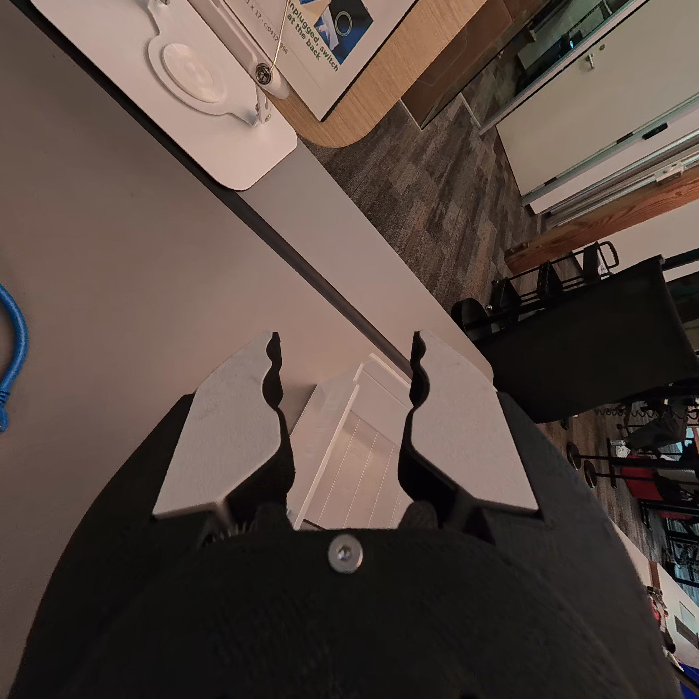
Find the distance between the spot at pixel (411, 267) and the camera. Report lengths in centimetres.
It's about 176 centimetres away.
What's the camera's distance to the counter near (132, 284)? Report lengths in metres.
Depth: 0.25 metres.
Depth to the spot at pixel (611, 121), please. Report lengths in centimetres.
Its depth is about 283 centimetres.
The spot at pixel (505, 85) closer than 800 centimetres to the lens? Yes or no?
yes
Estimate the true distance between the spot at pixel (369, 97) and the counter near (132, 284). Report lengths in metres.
0.25 metres or so.
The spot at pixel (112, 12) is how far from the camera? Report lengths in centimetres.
The spot at pixel (112, 12) sits about 29 centimetres away.
